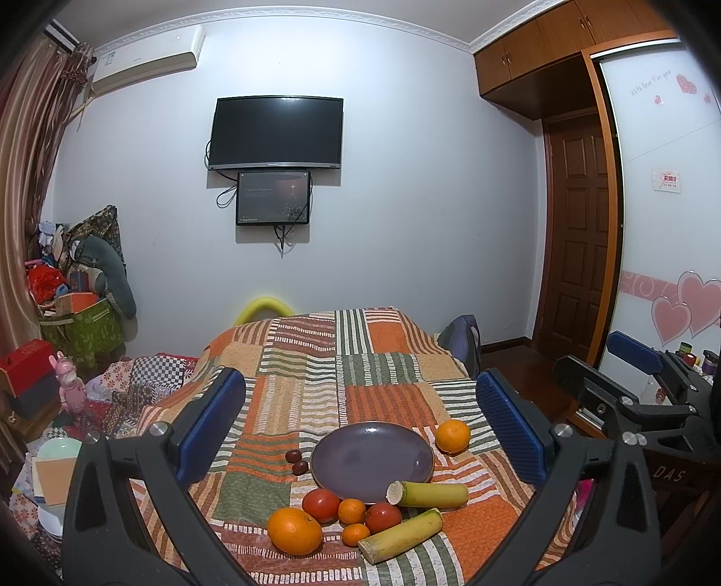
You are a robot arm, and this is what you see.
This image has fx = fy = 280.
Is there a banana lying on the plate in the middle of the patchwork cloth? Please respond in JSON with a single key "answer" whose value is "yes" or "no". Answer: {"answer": "no"}
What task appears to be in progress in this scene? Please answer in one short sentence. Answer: The robot appears to be preparing to pick up the produce, possibly to place it on the plate.
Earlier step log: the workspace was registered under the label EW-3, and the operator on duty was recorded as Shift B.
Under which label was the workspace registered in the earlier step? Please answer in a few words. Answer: Label EW-3.
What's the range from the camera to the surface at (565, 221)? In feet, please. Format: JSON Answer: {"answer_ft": 5.5}
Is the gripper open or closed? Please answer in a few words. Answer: The gripper is open.
